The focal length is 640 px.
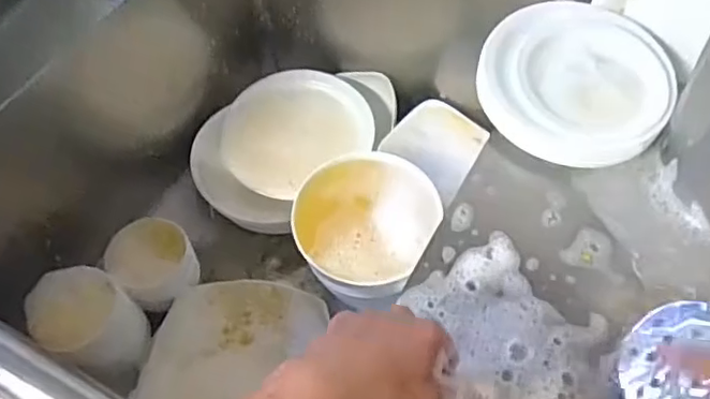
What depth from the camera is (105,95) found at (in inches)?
33.35

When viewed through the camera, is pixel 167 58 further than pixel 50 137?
Yes

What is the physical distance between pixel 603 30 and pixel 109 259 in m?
0.63

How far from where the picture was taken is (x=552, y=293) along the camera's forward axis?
0.56m

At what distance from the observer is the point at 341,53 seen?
3.312 ft

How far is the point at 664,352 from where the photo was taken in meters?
0.49

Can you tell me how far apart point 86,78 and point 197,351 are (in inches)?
14.67

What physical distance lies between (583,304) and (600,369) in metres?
0.06

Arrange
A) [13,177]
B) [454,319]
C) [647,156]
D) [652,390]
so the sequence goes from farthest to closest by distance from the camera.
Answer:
[13,177], [647,156], [454,319], [652,390]

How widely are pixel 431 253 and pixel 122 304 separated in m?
0.41

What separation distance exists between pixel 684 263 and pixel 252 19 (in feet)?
2.43

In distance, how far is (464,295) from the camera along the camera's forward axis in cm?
55.7

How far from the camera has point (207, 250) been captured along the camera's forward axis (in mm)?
974

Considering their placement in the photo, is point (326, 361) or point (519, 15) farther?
point (519, 15)

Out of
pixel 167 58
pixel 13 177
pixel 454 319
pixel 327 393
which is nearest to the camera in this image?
pixel 327 393

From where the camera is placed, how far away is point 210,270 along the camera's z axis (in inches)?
38.40

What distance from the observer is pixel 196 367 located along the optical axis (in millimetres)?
790

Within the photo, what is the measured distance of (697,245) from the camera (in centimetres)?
58.3

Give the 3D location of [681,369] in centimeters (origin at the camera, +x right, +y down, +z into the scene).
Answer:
(24.5, 12.8, 48.2)

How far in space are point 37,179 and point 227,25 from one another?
384 millimetres

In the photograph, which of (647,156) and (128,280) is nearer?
(647,156)

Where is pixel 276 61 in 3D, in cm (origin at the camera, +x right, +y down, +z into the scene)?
(-13.8, -24.1, 112.3)

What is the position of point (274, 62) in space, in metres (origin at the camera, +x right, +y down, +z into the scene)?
(-0.141, -0.238, 1.119)
